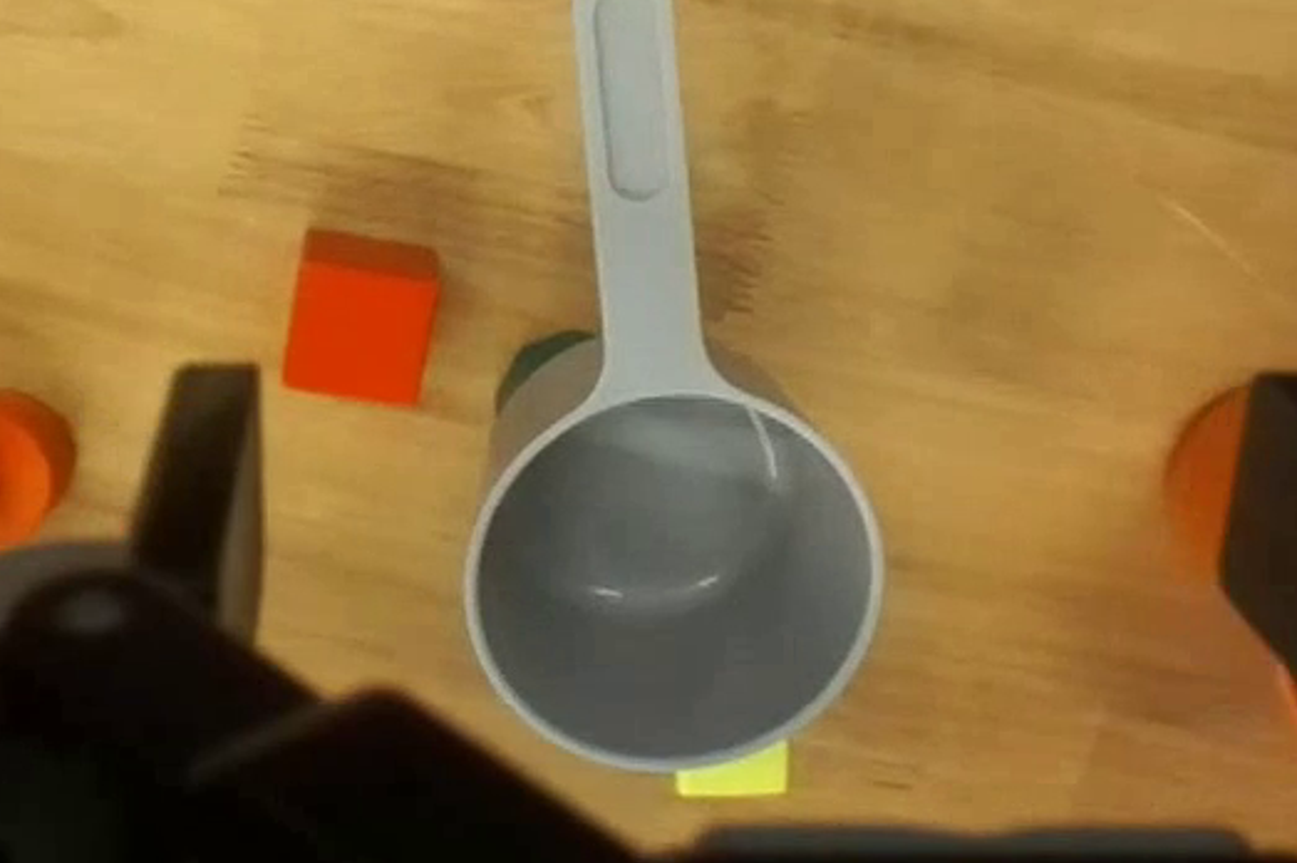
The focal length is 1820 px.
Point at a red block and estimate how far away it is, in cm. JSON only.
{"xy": [368, 278], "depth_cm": 42.0}
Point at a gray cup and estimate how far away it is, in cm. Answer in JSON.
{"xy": [678, 534], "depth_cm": 43.0}
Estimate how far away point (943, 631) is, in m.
0.48
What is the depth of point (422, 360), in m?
0.42
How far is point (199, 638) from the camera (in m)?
0.11
